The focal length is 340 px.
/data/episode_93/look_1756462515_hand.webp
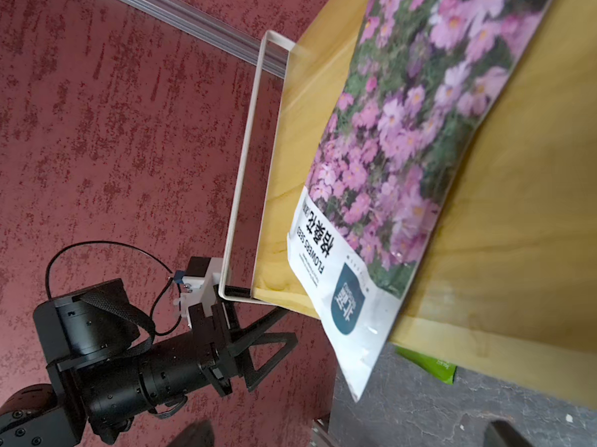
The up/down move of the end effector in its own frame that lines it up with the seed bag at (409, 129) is 7.1 centimeters up.
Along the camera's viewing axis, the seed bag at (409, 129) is 11.8 centimeters out.
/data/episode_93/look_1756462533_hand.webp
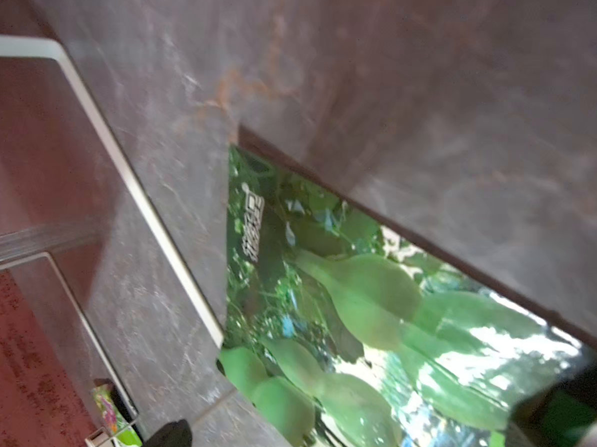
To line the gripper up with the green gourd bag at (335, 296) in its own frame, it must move 2.3 centimeters up.
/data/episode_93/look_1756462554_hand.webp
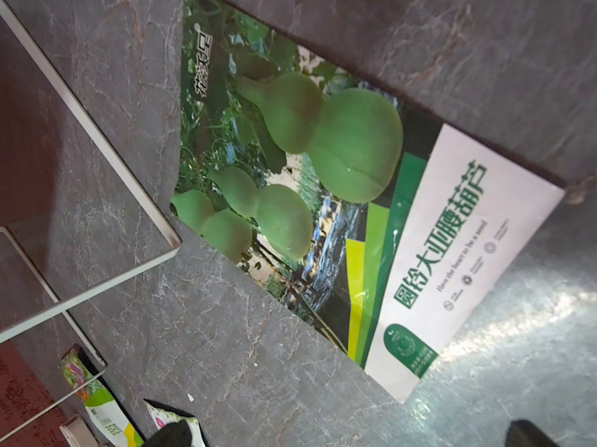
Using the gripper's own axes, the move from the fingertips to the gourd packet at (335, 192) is 0.4 centimeters to the left, 4.2 centimeters up and 8.5 centimeters forward.
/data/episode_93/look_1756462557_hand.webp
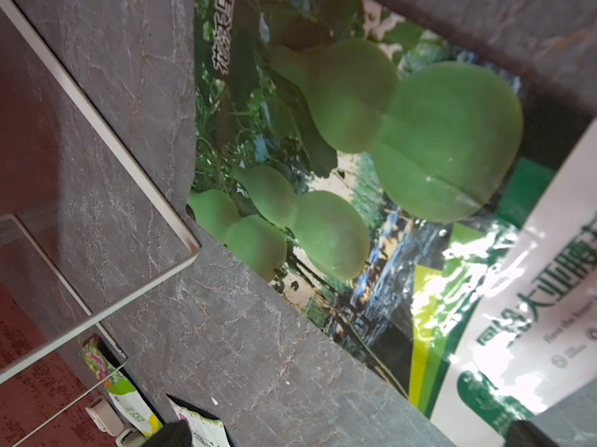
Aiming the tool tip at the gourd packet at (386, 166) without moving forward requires 1.3 centimeters to the right and 6.2 centimeters up.
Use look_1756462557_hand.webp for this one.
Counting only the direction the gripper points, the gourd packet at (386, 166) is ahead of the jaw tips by 4.7 centimeters.
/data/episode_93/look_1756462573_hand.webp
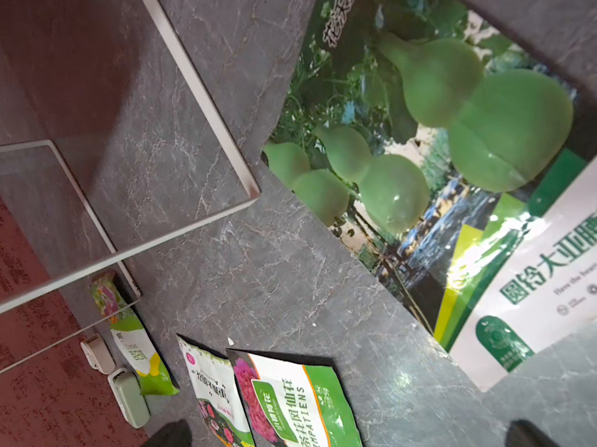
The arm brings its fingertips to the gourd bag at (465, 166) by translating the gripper 5.2 centimeters to the right, 5.4 centimeters up and 8.2 centimeters forward.
